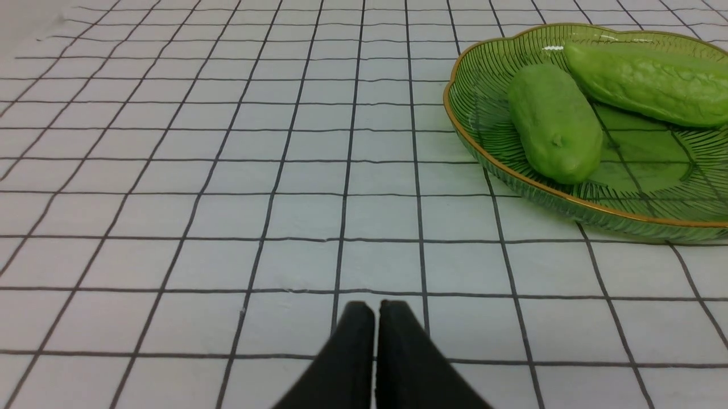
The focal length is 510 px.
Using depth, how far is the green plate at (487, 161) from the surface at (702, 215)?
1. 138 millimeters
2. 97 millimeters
1
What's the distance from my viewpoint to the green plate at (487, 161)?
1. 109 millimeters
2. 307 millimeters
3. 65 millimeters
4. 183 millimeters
2
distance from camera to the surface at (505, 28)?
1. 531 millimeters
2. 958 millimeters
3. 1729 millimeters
1
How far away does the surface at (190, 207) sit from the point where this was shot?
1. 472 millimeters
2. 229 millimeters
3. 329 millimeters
3
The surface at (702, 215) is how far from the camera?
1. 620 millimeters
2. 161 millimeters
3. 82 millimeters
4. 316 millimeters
4
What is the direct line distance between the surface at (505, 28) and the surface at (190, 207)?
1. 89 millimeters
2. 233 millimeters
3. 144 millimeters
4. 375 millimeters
4
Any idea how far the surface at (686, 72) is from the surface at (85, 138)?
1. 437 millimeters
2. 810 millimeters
1
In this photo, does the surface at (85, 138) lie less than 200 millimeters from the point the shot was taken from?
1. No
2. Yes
1
